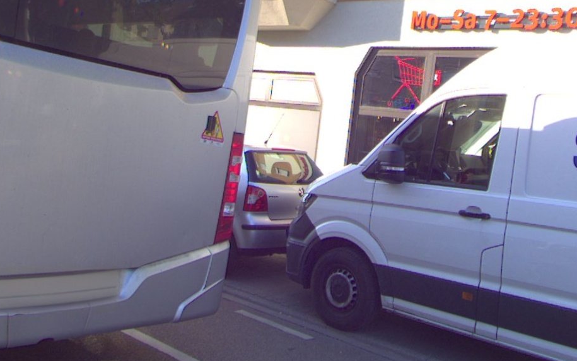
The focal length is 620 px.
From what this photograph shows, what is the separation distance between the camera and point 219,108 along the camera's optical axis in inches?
149

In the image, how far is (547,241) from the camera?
4.29 metres

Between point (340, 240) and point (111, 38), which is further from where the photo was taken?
point (340, 240)

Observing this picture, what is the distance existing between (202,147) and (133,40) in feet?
2.38

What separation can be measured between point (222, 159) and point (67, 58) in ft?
3.74

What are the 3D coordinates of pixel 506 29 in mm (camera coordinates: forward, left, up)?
(9389, -3373, 2240)

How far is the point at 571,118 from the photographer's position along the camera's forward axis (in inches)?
167

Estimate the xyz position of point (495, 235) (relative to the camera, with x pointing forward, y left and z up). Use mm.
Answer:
(4517, -1518, -386)

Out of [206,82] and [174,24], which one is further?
[206,82]

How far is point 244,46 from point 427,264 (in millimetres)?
2236

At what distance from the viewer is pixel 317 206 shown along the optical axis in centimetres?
569

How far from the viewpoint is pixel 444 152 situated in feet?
17.1

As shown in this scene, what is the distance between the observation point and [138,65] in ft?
10.8

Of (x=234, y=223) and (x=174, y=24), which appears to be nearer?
(x=174, y=24)

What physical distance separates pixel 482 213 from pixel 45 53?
3179mm

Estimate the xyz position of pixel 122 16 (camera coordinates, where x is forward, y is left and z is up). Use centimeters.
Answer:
(317, 84, 80)

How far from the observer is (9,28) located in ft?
9.07

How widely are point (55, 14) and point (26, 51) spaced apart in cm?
24

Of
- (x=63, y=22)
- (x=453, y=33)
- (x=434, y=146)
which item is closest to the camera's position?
(x=63, y=22)

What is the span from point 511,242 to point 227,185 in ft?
6.87

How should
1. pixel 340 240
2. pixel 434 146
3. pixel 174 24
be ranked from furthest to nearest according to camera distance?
pixel 340 240, pixel 434 146, pixel 174 24

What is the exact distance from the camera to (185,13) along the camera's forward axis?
3508 millimetres

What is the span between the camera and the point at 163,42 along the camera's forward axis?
11.1ft
